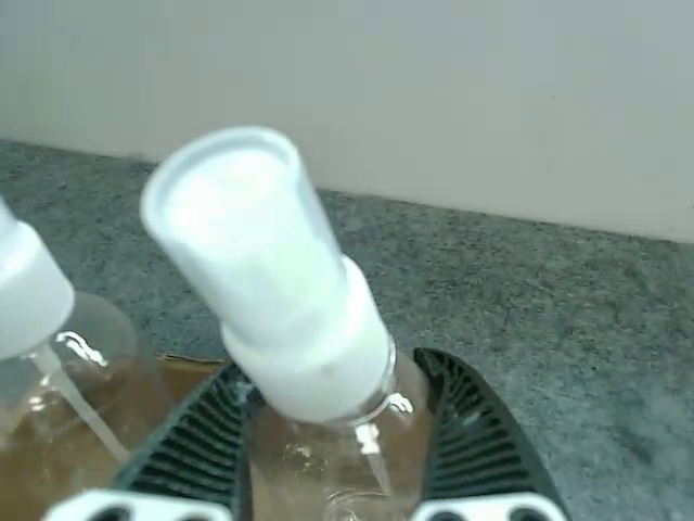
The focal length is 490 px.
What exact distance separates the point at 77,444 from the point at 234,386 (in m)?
0.04

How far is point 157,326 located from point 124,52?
171mm

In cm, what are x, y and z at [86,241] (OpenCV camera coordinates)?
(-15.1, -1.1, 27.2)

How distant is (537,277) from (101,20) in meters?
0.28

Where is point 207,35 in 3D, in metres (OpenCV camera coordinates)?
(-0.084, -0.125, 0.271)

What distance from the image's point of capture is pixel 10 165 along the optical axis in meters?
0.32

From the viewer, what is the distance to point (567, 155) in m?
0.27

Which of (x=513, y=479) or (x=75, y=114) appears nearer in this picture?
(x=513, y=479)

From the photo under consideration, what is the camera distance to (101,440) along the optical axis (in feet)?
0.38

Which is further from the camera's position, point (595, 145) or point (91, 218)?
point (91, 218)

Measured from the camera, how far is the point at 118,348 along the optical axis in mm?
111

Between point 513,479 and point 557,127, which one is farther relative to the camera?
point 557,127

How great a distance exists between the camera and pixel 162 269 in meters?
0.26

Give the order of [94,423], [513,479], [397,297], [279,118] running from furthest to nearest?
[279,118]
[397,297]
[94,423]
[513,479]

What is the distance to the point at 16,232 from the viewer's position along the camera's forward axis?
8.7 cm

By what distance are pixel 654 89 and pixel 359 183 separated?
16.5 centimetres

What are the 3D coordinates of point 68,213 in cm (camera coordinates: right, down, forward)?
(-17.1, -2.8, 29.0)

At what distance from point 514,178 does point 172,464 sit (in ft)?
0.82

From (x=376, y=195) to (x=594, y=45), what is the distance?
143 millimetres

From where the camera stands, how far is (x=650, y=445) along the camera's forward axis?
19.2cm

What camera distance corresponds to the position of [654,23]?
220mm

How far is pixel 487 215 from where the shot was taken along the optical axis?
0.30m

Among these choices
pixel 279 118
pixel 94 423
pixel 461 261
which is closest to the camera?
pixel 94 423
